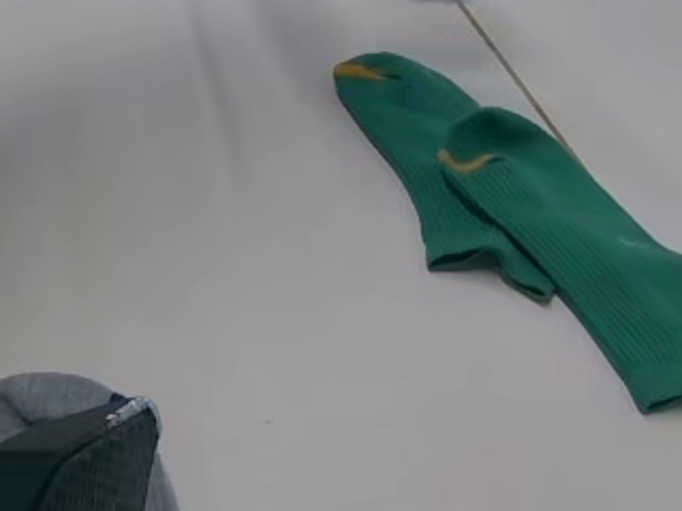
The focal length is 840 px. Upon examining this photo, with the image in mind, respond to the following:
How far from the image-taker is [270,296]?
367mm

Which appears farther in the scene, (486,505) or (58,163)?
(58,163)

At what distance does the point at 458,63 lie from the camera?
1.859 ft

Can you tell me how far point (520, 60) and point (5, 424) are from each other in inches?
16.71

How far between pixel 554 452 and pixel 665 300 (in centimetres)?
11.5

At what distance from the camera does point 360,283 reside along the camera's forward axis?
38.1cm

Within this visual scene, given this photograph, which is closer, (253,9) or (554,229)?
(554,229)

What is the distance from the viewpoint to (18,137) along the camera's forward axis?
442 millimetres

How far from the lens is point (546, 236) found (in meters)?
0.403

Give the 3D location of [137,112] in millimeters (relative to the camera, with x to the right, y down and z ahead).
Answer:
(-112, -78, 473)

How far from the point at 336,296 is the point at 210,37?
0.835 feet

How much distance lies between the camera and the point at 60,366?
322 mm

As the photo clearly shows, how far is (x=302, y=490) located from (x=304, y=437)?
0.024m

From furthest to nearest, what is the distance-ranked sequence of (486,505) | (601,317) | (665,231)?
(665,231)
(601,317)
(486,505)

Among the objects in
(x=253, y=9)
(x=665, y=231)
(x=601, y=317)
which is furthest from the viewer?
(x=253, y=9)

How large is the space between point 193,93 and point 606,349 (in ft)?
0.913

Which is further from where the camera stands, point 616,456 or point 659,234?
point 659,234

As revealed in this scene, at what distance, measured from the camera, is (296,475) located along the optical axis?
0.293m

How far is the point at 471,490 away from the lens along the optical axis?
11.67 inches

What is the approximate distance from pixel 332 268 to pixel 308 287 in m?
0.018

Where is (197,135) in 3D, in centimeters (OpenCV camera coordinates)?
(-7.8, -6.4, 46.3)

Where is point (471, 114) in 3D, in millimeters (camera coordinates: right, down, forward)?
(72, -77, 465)

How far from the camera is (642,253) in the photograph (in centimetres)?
40.4
